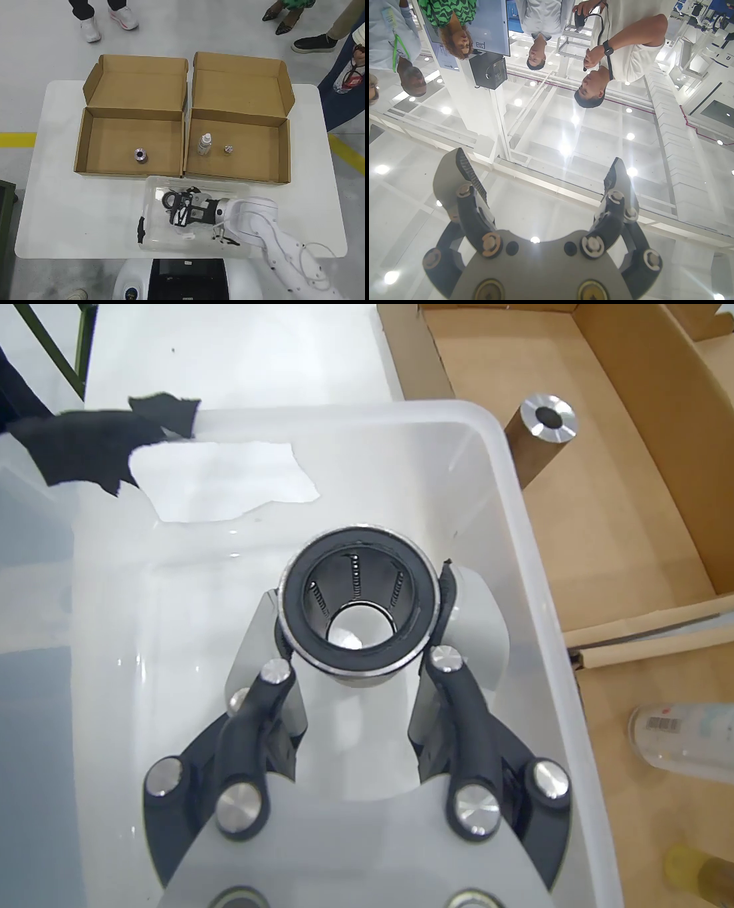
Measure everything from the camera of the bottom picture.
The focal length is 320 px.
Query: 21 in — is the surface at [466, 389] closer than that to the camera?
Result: yes
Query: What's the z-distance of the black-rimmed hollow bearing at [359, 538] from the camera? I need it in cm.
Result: 11.0 cm
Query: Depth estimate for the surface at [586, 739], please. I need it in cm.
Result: 9.2 cm
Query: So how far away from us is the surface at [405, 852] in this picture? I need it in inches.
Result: 2.1 in
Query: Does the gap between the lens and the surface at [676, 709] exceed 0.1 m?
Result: yes
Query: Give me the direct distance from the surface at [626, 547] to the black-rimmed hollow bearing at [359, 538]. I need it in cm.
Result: 22.2 cm
